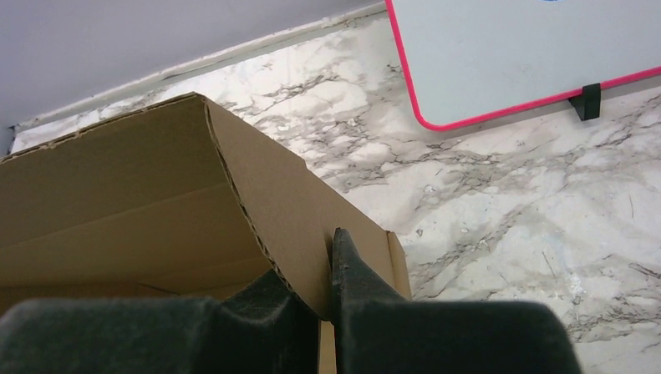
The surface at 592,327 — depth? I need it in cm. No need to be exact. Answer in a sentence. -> The depth of the surface at 592,327 is 27 centimetres.
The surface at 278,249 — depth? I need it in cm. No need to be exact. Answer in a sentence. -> The depth of the surface at 278,249 is 9 centimetres.
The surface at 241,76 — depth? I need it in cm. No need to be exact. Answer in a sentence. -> The depth of the surface at 241,76 is 50 centimetres.
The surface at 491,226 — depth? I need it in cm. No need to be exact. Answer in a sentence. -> The depth of the surface at 491,226 is 32 centimetres.
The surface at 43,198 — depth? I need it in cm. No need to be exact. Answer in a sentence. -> The depth of the surface at 43,198 is 15 centimetres.
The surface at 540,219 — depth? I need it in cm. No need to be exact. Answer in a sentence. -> The depth of the surface at 540,219 is 31 centimetres.
